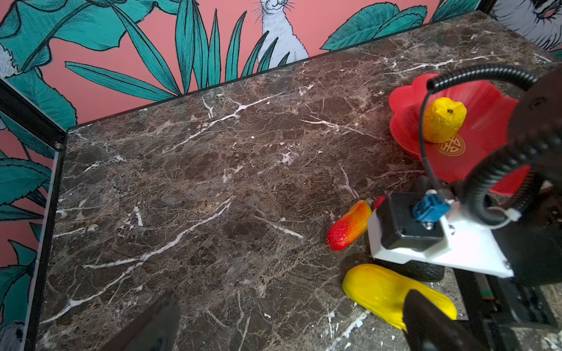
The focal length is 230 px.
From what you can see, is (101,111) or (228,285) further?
(101,111)

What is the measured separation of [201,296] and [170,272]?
0.060m

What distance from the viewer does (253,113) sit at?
19.43 inches

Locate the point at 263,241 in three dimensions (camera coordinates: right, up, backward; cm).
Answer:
(-2.5, -9.4, -35.0)

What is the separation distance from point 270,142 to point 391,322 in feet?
1.071

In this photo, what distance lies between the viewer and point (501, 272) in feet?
0.520

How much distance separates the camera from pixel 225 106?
509 millimetres

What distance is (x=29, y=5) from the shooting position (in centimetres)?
37.3

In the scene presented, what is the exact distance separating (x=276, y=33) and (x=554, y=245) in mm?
549

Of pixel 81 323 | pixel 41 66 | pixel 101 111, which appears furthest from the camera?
pixel 101 111

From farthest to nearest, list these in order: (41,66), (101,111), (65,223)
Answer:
(101,111) → (41,66) → (65,223)

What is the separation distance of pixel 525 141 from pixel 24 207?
649 millimetres

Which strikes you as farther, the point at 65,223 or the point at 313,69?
the point at 313,69

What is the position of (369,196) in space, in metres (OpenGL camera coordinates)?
(0.150, -0.033, -0.375)

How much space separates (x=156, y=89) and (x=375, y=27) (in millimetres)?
571

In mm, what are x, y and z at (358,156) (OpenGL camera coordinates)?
(145, 33, -417)

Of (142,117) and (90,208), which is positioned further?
(142,117)

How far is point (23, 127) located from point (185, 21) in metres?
0.357

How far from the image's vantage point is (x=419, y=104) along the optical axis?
44.8 cm

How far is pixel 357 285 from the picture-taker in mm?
273

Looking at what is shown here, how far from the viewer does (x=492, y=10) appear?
63.9cm

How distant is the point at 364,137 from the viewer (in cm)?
43.9

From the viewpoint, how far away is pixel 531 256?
14.6 centimetres
